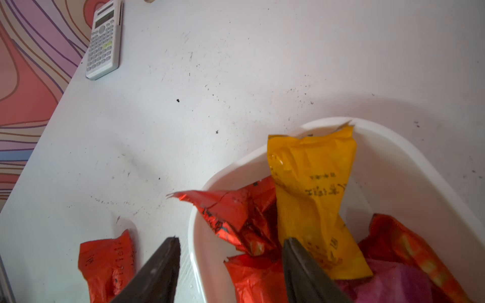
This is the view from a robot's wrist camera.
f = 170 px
Prompt: Can you see if the red bag located at (105, 263) is left of the fingertips?
Response: yes

Prompt: How much farther forward along the gripper's pointing direction is the red bag located at (105, 263) than the fingertips in inches?
Response: 2.4 in

